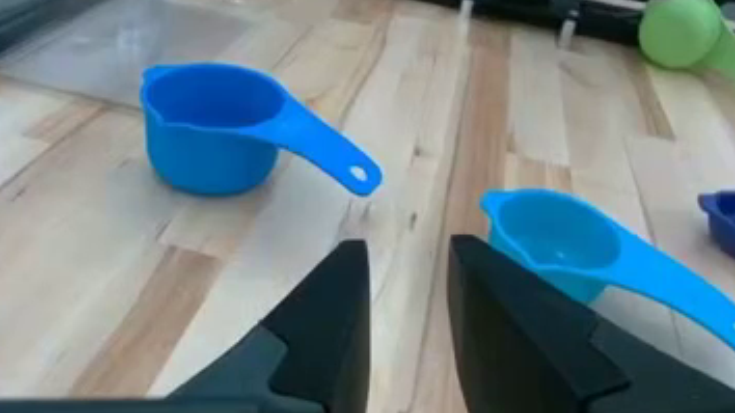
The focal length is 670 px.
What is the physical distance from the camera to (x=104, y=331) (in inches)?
11.01

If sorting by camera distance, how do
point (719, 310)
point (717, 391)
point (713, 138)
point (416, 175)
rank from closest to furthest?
point (717, 391) < point (719, 310) < point (416, 175) < point (713, 138)

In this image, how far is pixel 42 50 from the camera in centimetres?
41.9

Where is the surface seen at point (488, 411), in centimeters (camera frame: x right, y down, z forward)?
(1.5, 2.6, 8.7)

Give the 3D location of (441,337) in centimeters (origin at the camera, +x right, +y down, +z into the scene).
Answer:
(3.3, 5.8, 31.0)

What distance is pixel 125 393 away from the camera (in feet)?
0.85

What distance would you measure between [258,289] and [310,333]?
24.8cm

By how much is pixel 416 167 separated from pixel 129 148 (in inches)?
6.89

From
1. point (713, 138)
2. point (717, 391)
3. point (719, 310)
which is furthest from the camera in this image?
point (713, 138)

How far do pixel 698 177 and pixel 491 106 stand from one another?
153mm

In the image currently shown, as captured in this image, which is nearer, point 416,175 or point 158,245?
point 158,245

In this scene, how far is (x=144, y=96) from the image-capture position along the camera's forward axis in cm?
35.5

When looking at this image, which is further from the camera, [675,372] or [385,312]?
[385,312]

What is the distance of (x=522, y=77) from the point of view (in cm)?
57.6

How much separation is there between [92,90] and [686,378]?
431mm

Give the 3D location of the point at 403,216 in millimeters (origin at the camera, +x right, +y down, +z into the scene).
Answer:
(20, 5, 381)

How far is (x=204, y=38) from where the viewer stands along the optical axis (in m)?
0.54

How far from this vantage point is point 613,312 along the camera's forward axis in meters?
0.34

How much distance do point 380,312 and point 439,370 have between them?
0.04 m

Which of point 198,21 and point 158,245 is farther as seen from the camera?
point 198,21

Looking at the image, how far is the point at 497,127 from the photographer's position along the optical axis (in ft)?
1.61

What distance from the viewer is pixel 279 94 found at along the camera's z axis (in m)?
0.37

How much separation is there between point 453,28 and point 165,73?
0.35 metres
